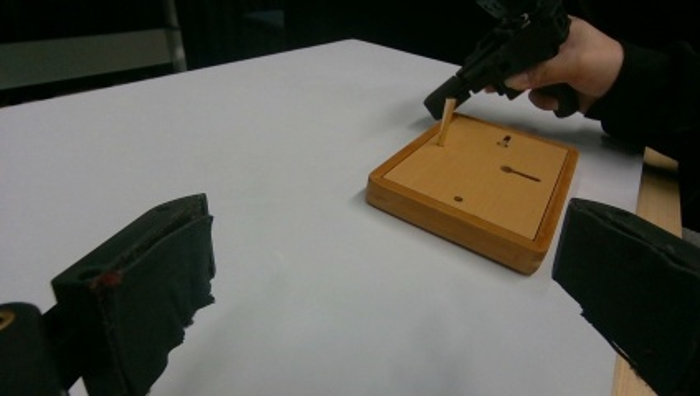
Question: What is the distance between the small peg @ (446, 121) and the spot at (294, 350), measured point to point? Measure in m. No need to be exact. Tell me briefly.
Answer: Around 0.23 m.

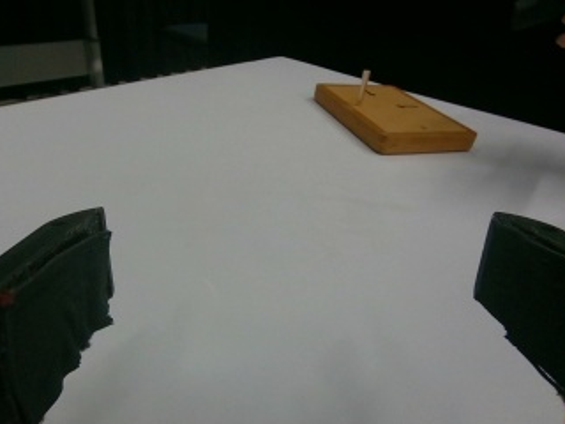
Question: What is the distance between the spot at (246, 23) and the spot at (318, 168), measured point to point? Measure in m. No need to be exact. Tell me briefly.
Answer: Around 1.04 m.

